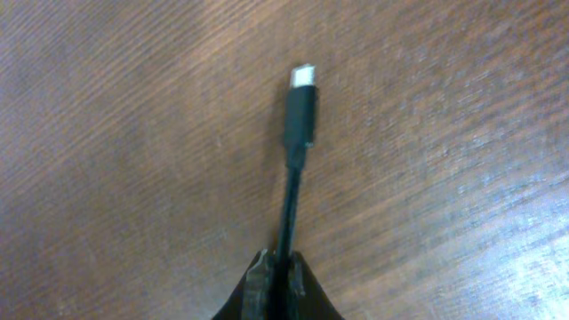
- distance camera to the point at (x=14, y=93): 12.4 centimetres
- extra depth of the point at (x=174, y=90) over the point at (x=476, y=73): 2.0 centimetres
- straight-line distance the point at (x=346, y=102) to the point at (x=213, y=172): 5.3 centimetres
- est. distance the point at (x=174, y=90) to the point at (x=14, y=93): 7.7 centimetres
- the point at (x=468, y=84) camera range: 8.9 centimetres
